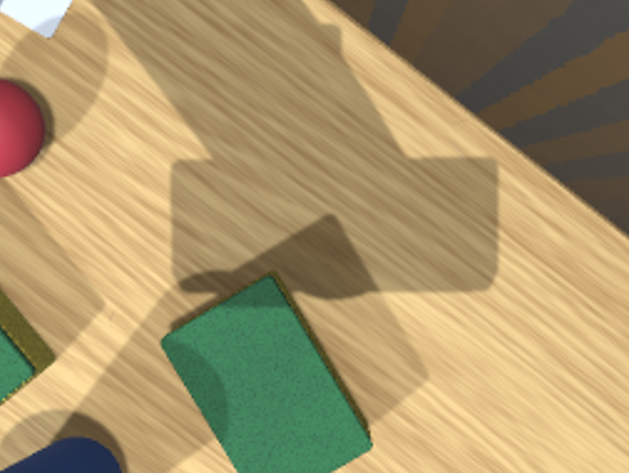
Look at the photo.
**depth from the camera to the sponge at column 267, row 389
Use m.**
0.419

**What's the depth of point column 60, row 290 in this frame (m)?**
0.456

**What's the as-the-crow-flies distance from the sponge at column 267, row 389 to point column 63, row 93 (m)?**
0.215

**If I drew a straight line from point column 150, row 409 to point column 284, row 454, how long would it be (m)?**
0.094

